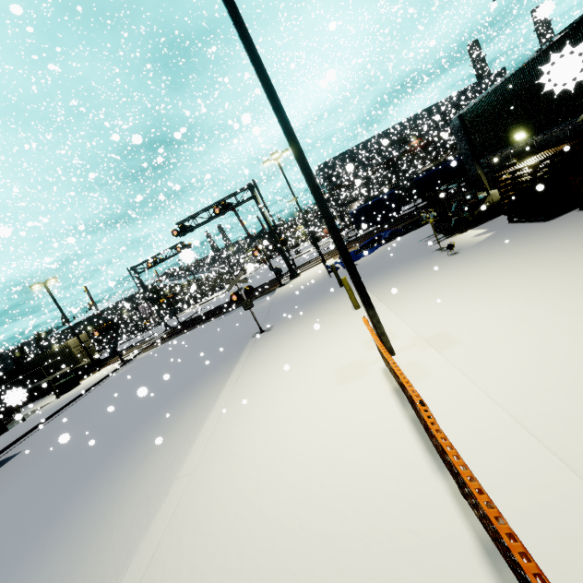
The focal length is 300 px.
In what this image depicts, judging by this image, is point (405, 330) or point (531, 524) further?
point (405, 330)

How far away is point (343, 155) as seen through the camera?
62899mm

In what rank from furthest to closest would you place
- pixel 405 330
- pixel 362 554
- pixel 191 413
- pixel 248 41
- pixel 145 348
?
pixel 145 348
pixel 191 413
pixel 405 330
pixel 248 41
pixel 362 554

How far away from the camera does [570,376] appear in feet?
12.5

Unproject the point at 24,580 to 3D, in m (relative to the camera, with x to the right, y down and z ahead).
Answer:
(-4.77, 5.17, 5.25)

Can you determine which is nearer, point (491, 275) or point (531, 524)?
point (531, 524)

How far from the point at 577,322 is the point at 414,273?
665 centimetres

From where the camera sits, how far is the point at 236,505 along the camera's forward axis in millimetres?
4195

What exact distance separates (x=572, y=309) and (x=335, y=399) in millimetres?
4345

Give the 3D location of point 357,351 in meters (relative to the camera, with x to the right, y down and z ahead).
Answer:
(1.55, 1.42, 6.94)

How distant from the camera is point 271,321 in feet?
46.7

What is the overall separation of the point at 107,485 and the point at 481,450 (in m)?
8.14

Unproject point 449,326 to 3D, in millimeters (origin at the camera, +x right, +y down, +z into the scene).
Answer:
(3424, 753, 6401)

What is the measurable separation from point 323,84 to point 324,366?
217 inches

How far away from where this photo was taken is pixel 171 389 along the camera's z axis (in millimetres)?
12317

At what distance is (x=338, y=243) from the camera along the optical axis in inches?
222

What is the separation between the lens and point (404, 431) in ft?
13.2

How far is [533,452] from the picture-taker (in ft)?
9.83

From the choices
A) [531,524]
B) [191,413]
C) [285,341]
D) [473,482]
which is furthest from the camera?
[285,341]

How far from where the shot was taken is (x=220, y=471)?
5.08 meters

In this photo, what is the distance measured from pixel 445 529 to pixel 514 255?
8.11m

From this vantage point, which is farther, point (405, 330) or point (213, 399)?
point (213, 399)

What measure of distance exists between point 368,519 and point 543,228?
411 inches
